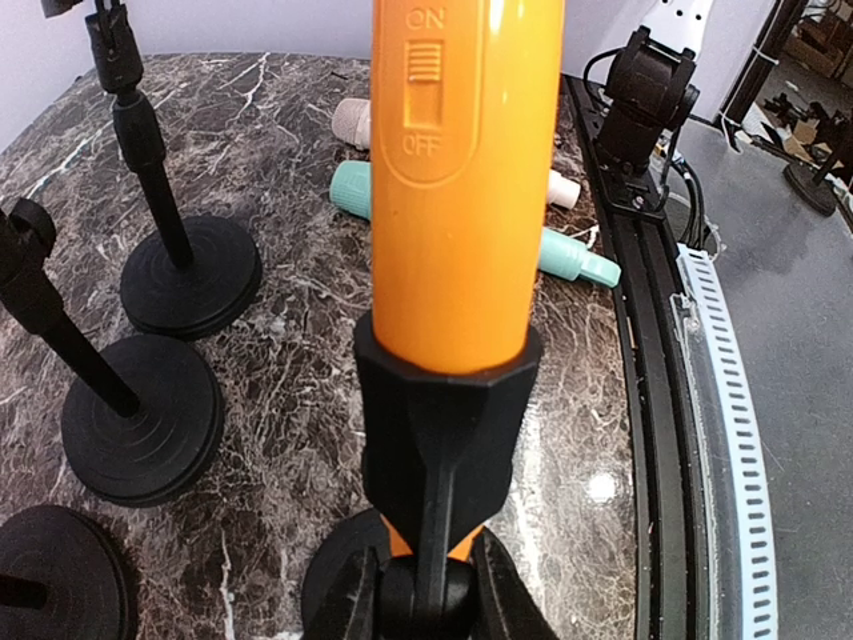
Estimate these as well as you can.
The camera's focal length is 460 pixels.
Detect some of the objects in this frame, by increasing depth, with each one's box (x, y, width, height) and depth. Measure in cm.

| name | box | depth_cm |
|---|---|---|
| black round-base stand | [61, 336, 163, 172] | 21.8 |
| black round-base stand | [301, 509, 90, 120] | 22.5 |
| black round-base stand | [120, 216, 143, 125] | 29.2 |

